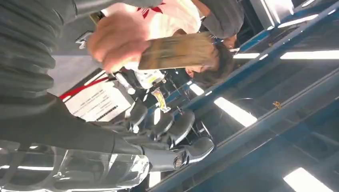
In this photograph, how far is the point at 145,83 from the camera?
211.4cm
